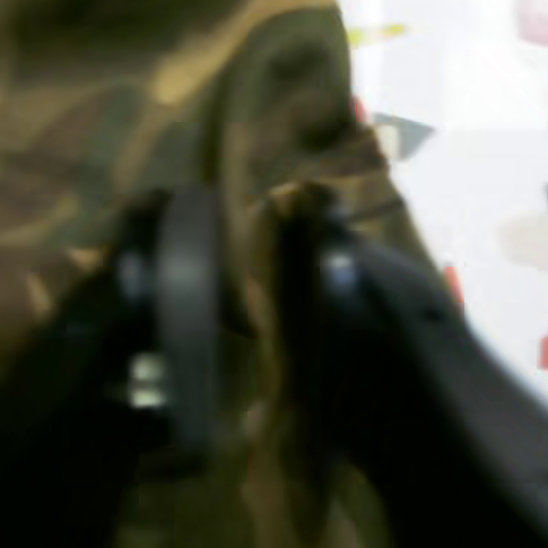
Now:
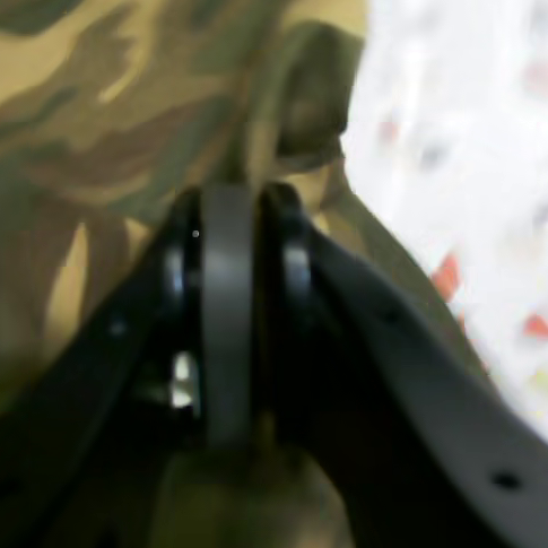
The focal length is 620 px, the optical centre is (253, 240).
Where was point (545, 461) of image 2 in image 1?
on the gripper
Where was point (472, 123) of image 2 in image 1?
[456, 89]
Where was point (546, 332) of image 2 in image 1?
out of view
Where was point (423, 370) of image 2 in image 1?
on the gripper
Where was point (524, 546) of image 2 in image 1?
on the gripper
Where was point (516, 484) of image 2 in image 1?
on the gripper
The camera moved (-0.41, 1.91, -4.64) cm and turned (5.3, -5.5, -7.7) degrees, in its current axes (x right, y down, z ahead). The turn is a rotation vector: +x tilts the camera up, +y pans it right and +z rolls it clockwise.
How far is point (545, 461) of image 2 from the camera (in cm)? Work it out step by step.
Same point in image 1: it moves with the camera, so can't triangulate
Depth by eye ≈ 5.9 cm
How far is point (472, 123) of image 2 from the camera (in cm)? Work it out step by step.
Same point in image 1: (456, 89)
Lens distortion: small
Corrected for the turn = (456, 89) rotated by (-5.3, 5.5, 7.7) degrees = (535, 177)
Parallax in x = 535 − 472 = 63 px
Pixels from centre = 535 − 253 = 282 px
Depth = (focal length × move right − pixels from centre × move ahead) / parallax = (620 × (-0.41) − 282 × (-4.64)) / 63 = (-254.2 − (-1308.48)) / 63 = 1054.28 / 63 = 16.7 cm
